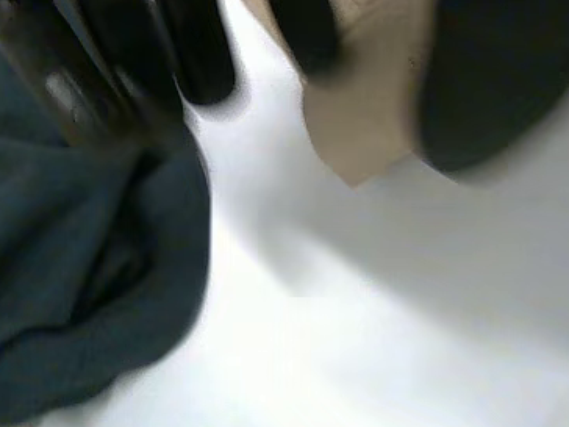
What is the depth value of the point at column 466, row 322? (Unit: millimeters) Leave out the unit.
159

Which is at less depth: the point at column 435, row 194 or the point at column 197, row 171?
point at column 435, row 194

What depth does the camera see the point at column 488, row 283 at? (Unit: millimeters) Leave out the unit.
158

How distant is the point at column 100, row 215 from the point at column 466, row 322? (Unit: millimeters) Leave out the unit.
133

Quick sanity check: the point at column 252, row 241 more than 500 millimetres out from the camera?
No.

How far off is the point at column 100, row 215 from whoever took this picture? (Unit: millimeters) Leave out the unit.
223

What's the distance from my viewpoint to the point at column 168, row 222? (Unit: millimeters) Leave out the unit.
241

